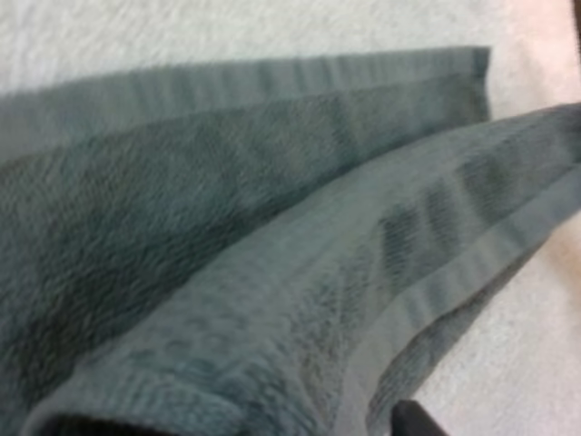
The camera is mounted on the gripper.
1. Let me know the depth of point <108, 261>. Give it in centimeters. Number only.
9.8
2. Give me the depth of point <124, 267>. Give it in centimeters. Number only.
10.0
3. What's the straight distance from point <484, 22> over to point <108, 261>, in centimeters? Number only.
29.7
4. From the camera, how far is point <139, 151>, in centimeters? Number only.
10.4
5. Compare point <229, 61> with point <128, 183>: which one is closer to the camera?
point <128, 183>
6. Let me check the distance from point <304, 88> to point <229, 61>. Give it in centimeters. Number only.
2.2
